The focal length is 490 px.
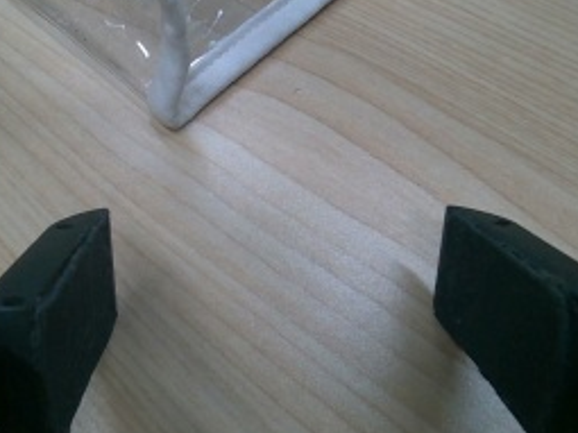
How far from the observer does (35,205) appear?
112 millimetres

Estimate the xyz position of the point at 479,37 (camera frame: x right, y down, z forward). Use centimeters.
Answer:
(5.6, -5.3, 15.2)

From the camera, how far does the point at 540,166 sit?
0.130 metres

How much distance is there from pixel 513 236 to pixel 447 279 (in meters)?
0.015

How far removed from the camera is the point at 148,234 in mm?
111

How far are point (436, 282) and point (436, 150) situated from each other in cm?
3.8

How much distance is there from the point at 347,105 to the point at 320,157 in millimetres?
19

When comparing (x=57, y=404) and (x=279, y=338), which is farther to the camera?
(x=279, y=338)

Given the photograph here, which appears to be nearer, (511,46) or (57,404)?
(57,404)

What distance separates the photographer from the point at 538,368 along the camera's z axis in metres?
0.070

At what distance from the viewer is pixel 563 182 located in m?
0.128

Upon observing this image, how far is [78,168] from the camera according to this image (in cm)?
11.8

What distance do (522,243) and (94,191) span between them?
0.090 meters

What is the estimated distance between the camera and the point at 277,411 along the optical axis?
0.316ft

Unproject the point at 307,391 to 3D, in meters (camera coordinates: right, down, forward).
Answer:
(0.003, 0.034, 0.099)

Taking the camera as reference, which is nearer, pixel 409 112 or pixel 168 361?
pixel 168 361

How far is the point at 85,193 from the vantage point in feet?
0.375
